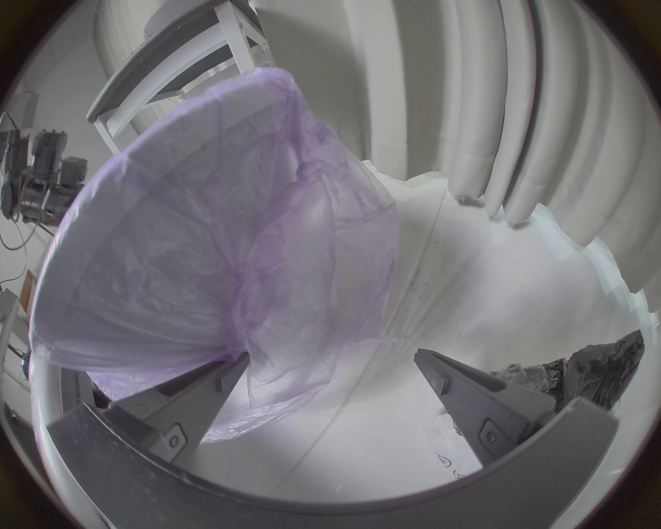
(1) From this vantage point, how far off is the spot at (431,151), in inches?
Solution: 11.3 in.
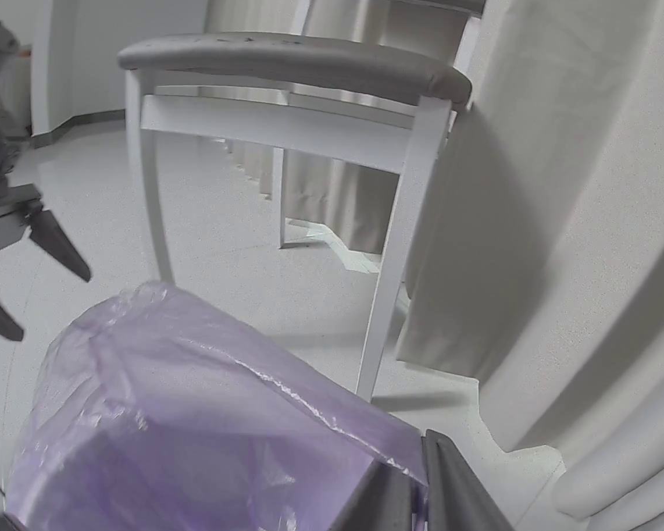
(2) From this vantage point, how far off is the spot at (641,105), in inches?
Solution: 6.6 in.
